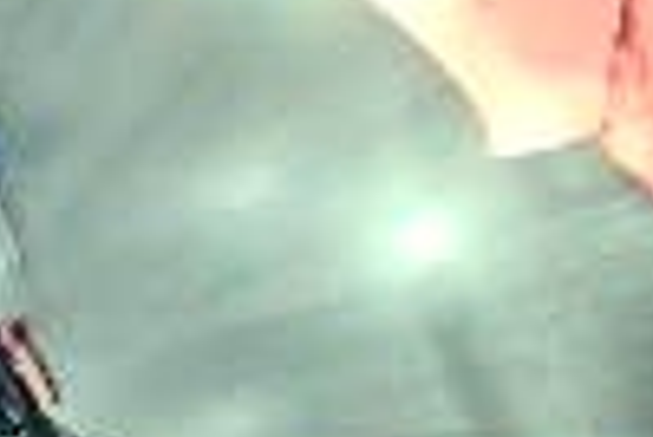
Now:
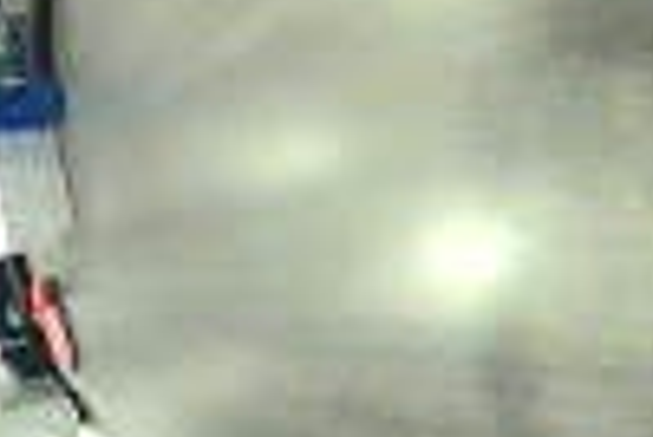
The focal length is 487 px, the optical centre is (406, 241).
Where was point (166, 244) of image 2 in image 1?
[86, 223]
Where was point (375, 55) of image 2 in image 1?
out of view
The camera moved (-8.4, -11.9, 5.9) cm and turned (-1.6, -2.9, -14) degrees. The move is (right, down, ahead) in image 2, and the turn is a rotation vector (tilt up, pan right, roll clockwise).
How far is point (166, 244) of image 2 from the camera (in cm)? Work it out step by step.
In image 1: (86, 223)
Lens distortion: too large to triangulate
Estimated depth ≈ 44.0 cm
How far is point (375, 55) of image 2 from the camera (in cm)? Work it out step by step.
In image 1: out of view, so can't triangulate
Estimated depth ≈ 24.8 cm
